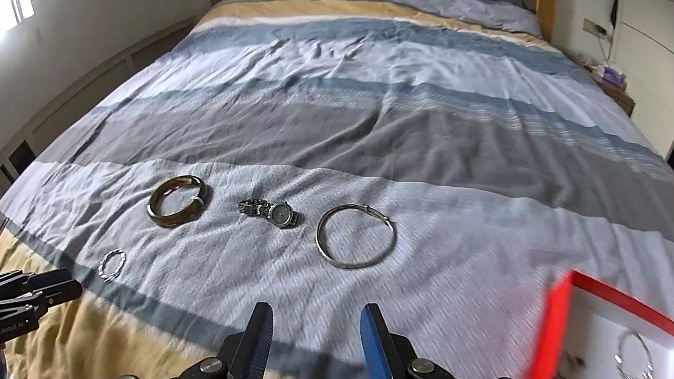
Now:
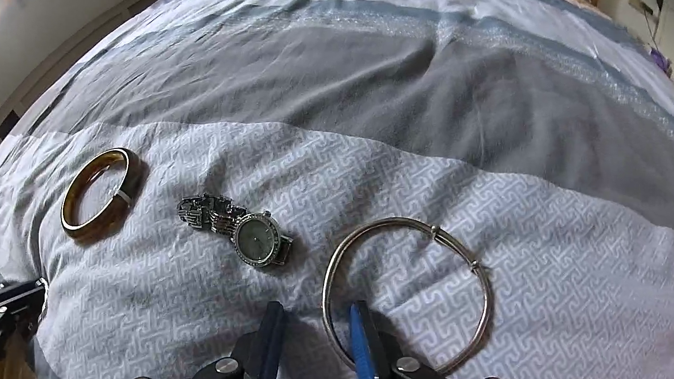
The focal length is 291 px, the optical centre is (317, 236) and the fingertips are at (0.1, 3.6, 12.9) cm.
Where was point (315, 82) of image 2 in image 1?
[307, 143]
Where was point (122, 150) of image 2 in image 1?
[192, 177]
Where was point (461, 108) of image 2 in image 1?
[384, 152]
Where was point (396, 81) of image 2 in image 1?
[352, 140]
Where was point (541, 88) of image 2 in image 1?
[441, 133]
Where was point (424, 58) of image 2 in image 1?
[370, 123]
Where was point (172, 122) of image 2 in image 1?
[224, 163]
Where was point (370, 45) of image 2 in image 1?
[338, 117]
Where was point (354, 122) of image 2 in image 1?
[327, 162]
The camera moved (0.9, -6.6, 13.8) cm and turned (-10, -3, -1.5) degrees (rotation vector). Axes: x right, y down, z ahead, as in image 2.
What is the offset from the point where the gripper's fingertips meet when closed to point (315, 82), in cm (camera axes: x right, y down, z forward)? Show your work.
Match in image 1: (307, 143)
Lens distortion: too large to triangulate
Estimated depth: about 16.9 cm
Right of the camera: about -0.1 cm
Down from the camera: about -10.0 cm
From the fingertips = (right, down, depth) - fingertips = (-0.1, -10.0, 16.9) - (0.1, 3.6, 12.9) = (-0.2, -13.6, 4.0) cm
Would the fingertips close on that exact spot? no
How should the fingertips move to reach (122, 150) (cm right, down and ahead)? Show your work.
Match in image 1: (192, 177)
Lens distortion: too large to triangulate
Estimated depth: about 16.2 cm
Right of the camera: about -13.5 cm
Down from the camera: about -6.0 cm
From the fingertips = (right, down, depth) - fingertips = (-13.5, -6.0, 16.2) - (0.1, 3.6, 12.9) = (-13.6, -9.6, 3.3) cm
Would the fingertips close on that exact spot? no
